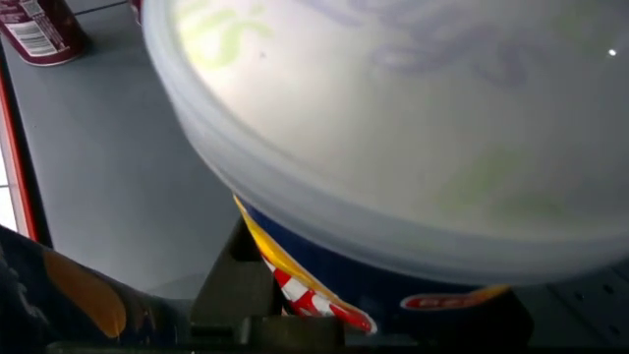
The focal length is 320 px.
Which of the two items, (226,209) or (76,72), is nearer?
(226,209)

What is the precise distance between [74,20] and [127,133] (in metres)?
0.14

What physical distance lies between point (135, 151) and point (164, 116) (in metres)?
0.05

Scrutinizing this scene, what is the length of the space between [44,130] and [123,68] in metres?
0.10

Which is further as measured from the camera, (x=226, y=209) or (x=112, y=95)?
(x=112, y=95)

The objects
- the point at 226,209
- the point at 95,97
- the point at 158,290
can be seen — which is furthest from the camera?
the point at 95,97

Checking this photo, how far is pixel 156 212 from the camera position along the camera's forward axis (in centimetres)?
25.5

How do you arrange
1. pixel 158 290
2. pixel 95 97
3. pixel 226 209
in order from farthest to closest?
pixel 95 97 > pixel 226 209 > pixel 158 290

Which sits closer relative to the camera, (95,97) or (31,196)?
(31,196)

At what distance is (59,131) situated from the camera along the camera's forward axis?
29.2 cm

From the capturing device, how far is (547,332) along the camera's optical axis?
0.702 feet

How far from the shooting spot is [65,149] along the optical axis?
281mm

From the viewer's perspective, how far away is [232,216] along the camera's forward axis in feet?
0.84

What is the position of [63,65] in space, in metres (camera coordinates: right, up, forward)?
(-0.260, 0.118, 0.343)

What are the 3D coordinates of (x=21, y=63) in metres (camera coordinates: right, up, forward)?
(-0.300, 0.118, 0.338)

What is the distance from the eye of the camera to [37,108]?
1.000 ft

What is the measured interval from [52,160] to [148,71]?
0.13m

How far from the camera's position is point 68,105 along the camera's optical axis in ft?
1.02

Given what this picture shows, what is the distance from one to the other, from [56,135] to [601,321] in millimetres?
443

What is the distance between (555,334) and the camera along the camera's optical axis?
21.3 cm

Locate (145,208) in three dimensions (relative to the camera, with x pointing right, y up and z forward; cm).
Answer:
(-12.9, -2.6, 25.6)

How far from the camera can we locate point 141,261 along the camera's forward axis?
0.23 metres

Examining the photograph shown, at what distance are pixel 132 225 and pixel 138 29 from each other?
259 mm
